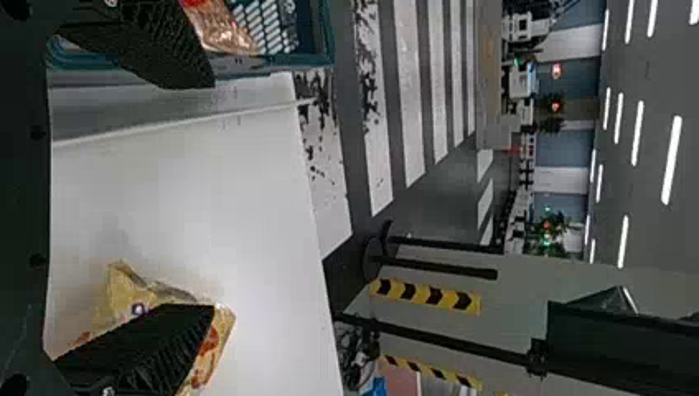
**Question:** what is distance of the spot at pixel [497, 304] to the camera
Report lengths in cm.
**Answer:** 227.9 centimeters

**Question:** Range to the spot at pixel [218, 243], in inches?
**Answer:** 19.4 inches

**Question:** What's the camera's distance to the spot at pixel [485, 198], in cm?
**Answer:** 741.7 centimeters

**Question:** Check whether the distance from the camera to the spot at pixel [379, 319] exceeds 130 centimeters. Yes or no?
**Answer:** yes

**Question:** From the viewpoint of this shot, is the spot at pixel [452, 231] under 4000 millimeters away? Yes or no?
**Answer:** no

